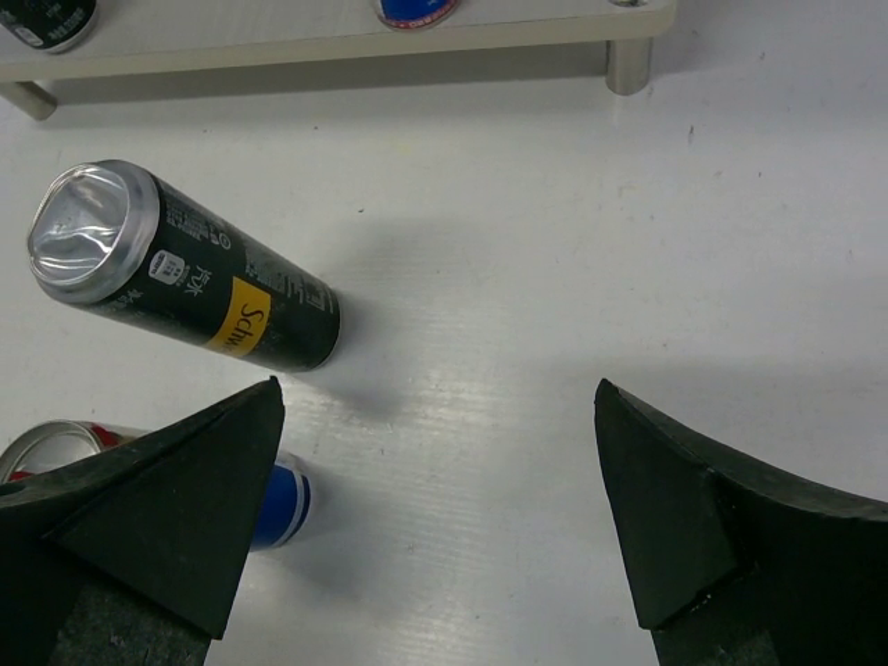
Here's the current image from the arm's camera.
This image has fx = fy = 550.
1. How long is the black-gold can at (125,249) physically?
14.3 cm
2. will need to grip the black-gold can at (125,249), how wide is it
5.1 cm
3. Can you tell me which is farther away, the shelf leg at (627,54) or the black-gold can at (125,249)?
the shelf leg
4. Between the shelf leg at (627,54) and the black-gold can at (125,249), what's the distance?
25.5 cm
